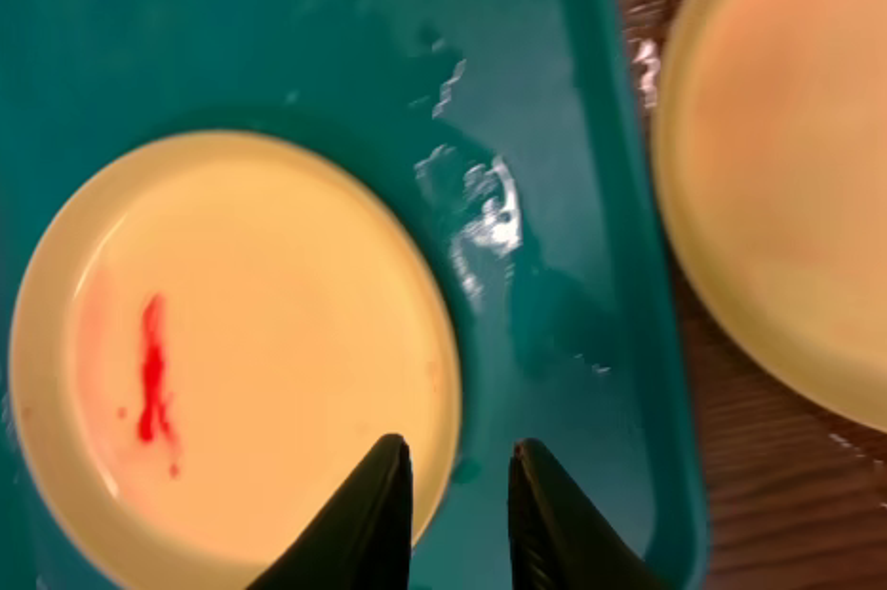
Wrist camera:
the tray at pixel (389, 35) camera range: 22.9 centimetres
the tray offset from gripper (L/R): 2.6 centimetres left
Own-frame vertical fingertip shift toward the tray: up
